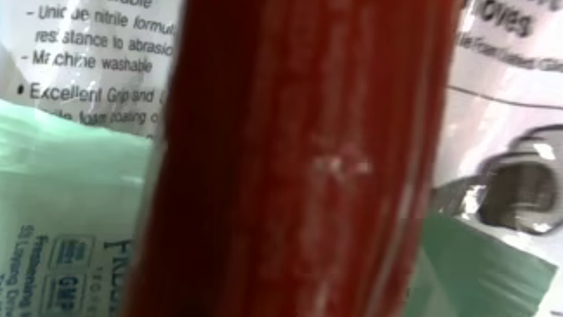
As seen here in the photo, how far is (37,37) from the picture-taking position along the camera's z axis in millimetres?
118

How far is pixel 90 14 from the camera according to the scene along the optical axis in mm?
119

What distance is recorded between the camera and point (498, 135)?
144mm

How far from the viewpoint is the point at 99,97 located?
0.120 metres

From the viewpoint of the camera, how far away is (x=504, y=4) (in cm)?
14.3

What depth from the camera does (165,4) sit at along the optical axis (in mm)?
123
